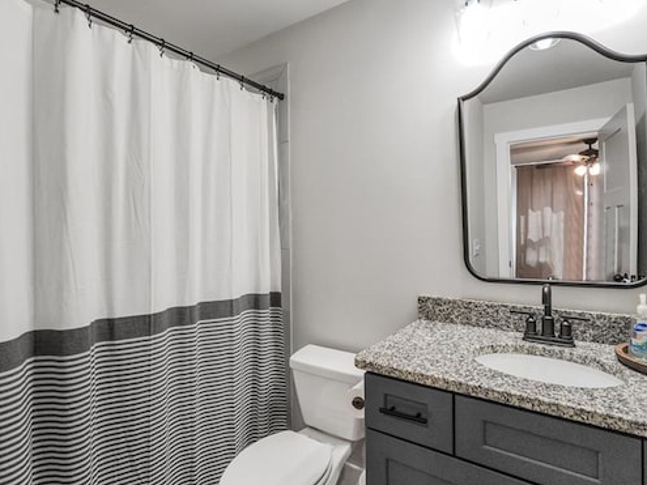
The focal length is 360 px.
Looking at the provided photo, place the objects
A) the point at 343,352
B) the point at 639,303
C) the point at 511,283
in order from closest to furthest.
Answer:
the point at 639,303 → the point at 511,283 → the point at 343,352

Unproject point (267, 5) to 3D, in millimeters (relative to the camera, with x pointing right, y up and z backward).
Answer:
(-281, 1190, -1807)

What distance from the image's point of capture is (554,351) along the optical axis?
1137 millimetres

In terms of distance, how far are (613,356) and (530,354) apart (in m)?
0.23

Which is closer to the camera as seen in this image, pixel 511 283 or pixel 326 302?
pixel 511 283

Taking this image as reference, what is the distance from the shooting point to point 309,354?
174 cm

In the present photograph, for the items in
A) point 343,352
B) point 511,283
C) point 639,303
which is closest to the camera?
point 639,303

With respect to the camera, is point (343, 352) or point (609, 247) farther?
point (343, 352)

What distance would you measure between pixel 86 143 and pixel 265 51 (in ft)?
4.21

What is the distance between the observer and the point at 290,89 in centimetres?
202

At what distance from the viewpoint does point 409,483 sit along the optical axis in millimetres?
1001

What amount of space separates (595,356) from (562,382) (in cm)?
13

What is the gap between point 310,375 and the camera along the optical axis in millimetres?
1663

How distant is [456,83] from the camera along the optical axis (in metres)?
1.48

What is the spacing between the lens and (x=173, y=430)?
4.95 ft

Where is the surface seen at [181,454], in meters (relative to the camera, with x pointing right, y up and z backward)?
(-0.60, -0.90, -1.53)

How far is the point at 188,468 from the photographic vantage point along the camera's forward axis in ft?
5.08

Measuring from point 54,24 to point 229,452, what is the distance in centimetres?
183

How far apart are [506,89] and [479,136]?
193 mm

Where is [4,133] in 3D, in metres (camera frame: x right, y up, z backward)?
(-0.92, 0.31, -1.05)

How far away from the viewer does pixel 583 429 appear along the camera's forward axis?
770 millimetres

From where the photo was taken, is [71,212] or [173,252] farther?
[173,252]

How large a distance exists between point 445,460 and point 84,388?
115 cm
